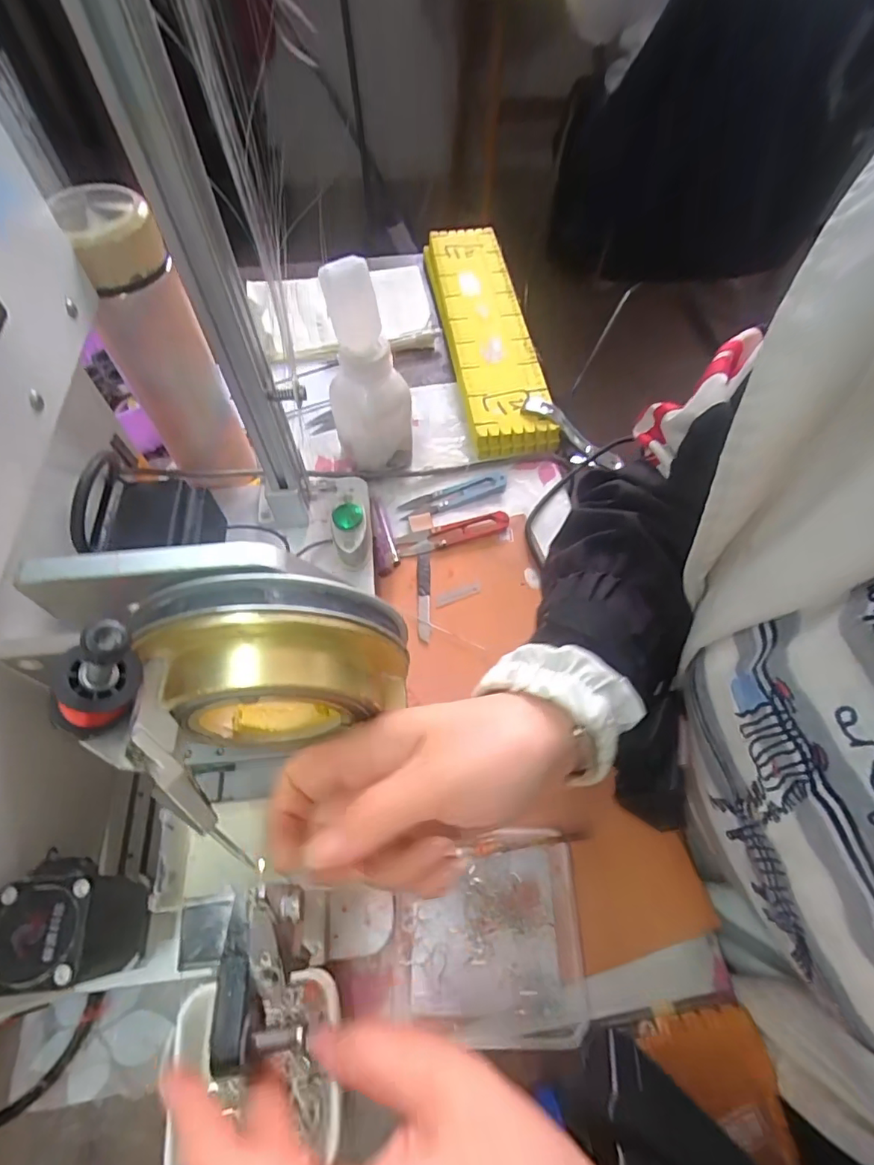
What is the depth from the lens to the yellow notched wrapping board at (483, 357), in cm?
57.4
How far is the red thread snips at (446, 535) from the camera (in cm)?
45.2
